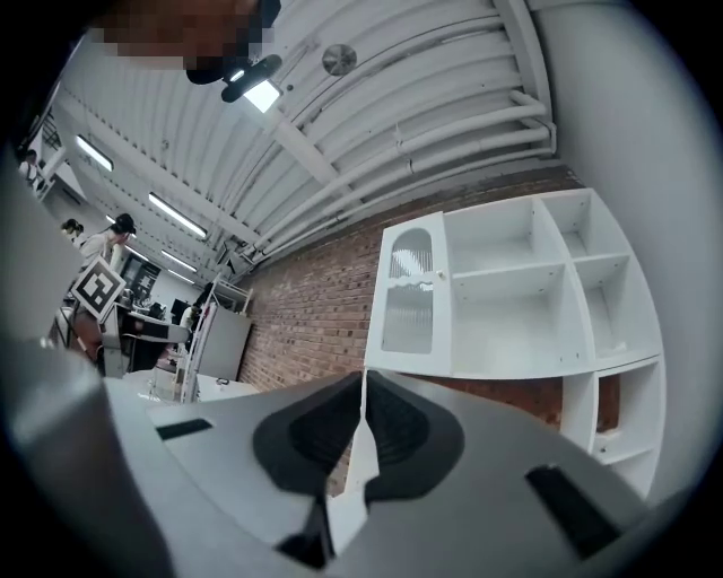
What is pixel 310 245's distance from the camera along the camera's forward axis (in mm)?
2009

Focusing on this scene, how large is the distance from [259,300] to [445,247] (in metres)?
2.537

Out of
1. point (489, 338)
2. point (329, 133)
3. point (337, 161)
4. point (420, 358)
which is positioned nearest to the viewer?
point (420, 358)

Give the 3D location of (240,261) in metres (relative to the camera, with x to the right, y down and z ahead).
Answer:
(-2.417, -0.507, 2.805)

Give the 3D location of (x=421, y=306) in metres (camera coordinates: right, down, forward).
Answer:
(0.186, 0.063, 0.558)

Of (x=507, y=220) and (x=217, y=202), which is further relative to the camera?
(x=217, y=202)

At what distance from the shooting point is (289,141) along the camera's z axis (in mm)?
1086

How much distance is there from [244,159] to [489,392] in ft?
8.823

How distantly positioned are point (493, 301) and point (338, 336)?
0.931 meters

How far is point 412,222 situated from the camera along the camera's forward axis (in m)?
0.745

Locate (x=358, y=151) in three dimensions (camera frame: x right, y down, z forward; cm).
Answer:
(-7.3, -123.8, 131.0)

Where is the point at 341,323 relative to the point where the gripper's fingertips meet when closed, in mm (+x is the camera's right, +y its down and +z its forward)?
(-167, 196, 1062)

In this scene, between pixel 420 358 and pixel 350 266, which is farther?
pixel 350 266

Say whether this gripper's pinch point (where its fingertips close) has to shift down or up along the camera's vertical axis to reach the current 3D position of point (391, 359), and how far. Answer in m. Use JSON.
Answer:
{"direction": "down", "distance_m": 0.183}

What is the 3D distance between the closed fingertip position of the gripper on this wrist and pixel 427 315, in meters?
0.473

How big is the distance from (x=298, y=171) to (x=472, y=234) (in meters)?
1.737

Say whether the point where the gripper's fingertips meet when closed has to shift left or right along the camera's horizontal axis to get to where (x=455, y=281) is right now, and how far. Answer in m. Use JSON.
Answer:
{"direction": "right", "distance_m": 0.320}

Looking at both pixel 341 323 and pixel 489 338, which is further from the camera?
pixel 341 323

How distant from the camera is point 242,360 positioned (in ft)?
6.172

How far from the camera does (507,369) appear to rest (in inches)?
19.65

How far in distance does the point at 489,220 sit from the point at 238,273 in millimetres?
4109

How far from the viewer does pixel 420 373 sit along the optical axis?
460mm

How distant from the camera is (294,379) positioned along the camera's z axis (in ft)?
3.920

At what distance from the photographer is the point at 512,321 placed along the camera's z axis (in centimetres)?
55.9

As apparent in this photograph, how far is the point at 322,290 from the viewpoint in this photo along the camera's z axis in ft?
4.763

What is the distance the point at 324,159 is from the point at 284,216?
108.0 centimetres

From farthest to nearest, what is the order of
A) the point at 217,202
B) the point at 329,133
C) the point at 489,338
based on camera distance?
the point at 217,202 → the point at 329,133 → the point at 489,338
